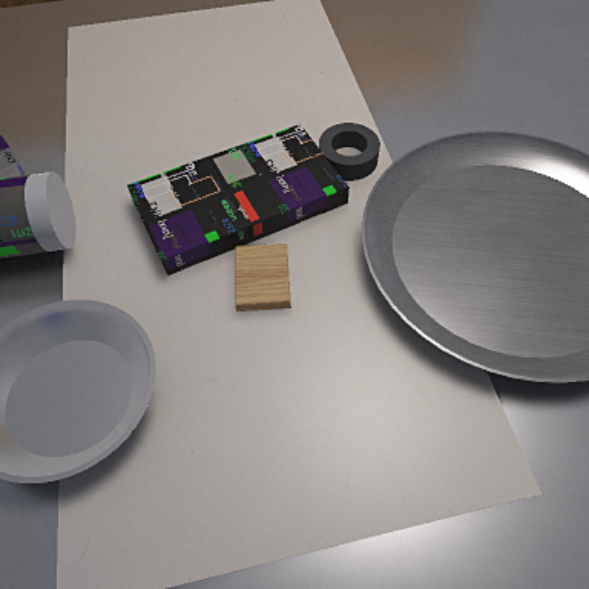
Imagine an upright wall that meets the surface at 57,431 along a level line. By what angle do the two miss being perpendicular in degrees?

0 degrees

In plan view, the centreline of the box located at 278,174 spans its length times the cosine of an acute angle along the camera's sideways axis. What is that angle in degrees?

27 degrees

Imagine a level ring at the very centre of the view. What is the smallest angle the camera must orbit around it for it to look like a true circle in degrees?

33 degrees

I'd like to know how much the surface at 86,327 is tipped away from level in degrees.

45 degrees

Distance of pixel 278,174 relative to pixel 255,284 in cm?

11 cm

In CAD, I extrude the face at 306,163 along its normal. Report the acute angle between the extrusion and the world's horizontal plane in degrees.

90 degrees

